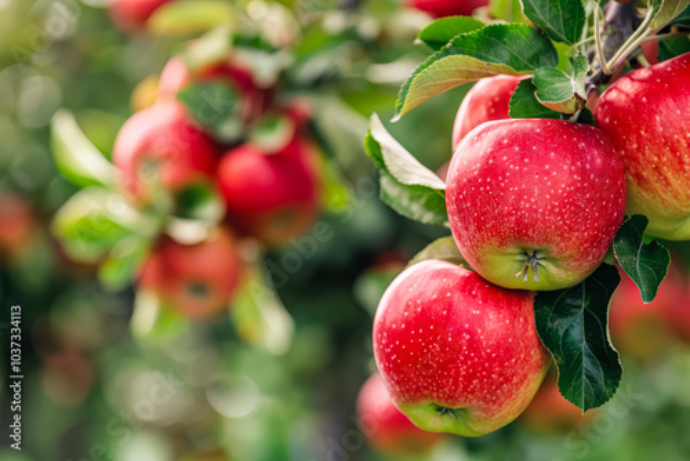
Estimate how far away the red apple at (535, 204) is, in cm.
91.4
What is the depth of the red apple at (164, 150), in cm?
130.8
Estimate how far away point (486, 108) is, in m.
0.969
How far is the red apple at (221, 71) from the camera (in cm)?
137.1
